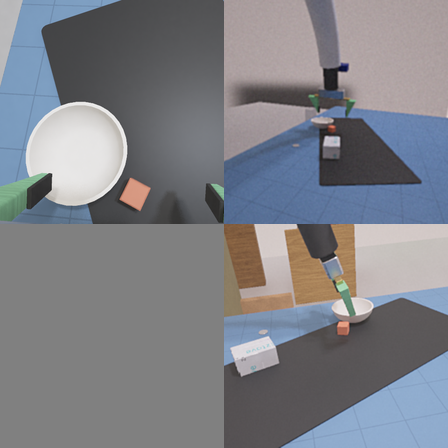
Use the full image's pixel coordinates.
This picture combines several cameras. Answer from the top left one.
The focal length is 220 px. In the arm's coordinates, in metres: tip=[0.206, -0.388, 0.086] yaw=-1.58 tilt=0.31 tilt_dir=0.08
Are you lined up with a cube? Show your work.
Cube: pixel (135, 193)
Where the gripper would land: (132, 184)
Gap right in the image: about 0.003 m
Gap up in the image: about -0.007 m
Image right, in the arm's axes = (cos(yaw), sin(yaw)) = (cos(-1.58), sin(-1.58)) = (-0.009, -1.000)
Image up, in the arm's axes = (-sin(yaw), cos(yaw)) = (1.000, -0.009)
Move = gap right * image right + gap up * image up = 0.003 * (-0.009, -1.000) + (-0.007) * (1.000, -0.009) = (-0.007, -0.003) m
Target = tip + move = (0.206, -0.388) + (-0.007, -0.003) = (0.199, -0.391) m
Distance to move = sqrt((-0.007)^2 + (-0.003)^2) = 0.008 m
Lined up (within 0.02 m)? 0.008 < 0.02, so yes
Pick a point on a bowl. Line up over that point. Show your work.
Bowl: pixel (78, 152)
Where the gripper would land: (132, 184)
Gap right in the image: about -0.053 m
Gap up in the image: about 0.025 m
Image right, in the arm's axes = (cos(yaw), sin(yaw)) = (cos(-1.58), sin(-1.58)) = (-0.009, -1.000)
Image up, in the arm's axes = (-sin(yaw), cos(yaw)) = (1.000, -0.009)
Move = gap right * image right + gap up * image up = -0.053 * (-0.009, -1.000) + 0.025 * (1.000, -0.009) = (0.025, 0.053) m
Target = tip + move = (0.206, -0.388) + (0.025, 0.053) = (0.231, -0.335) m
Distance to move = sqrt(0.025^2 + 0.053^2) = 0.059 m
Lined up already (within 0.02 m)? 0.059 >= 0.02, so no
